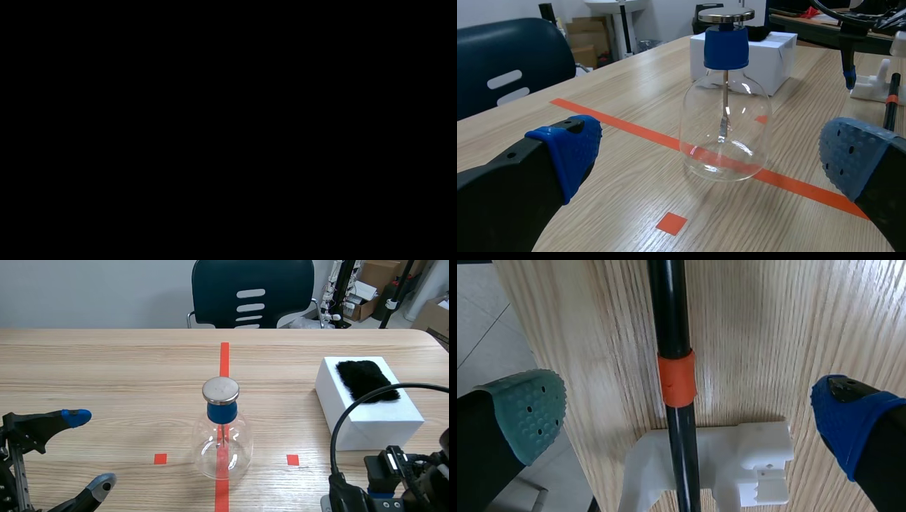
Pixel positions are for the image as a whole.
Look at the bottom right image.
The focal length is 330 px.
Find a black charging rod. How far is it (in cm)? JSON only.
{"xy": [664, 301], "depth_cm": 10.1}
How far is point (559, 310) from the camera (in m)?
0.130
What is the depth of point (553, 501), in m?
1.560
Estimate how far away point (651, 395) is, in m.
0.159
